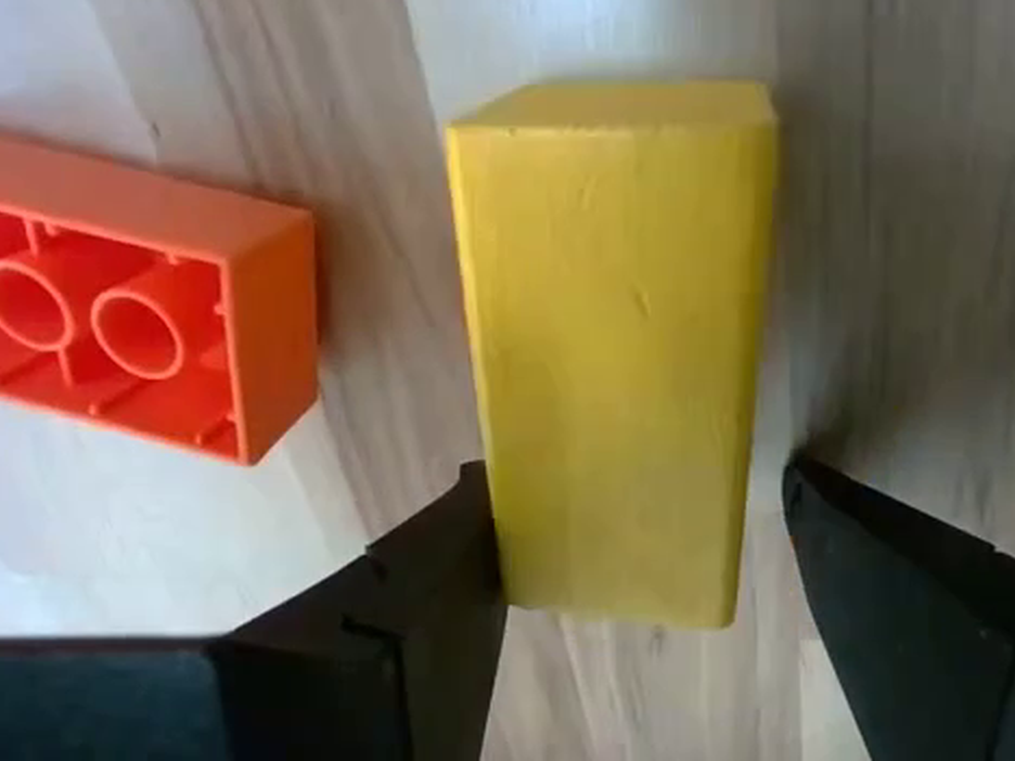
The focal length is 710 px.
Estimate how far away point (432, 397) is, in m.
0.112
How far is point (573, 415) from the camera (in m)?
0.078
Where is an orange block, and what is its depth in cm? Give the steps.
Pixel: (94, 287)
Edge pixels: (61, 415), (125, 165)
Apparent size = sqrt((125 - 61)^2 + (415 - 165)^2) = 258 px
Actual size ≈ 3.6 cm
Distance = focal length * actual size / apparent size = 710 * 3.6 / 258 = 9.9 cm
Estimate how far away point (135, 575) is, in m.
0.150
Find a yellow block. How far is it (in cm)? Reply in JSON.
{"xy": [614, 350], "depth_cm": 7.3}
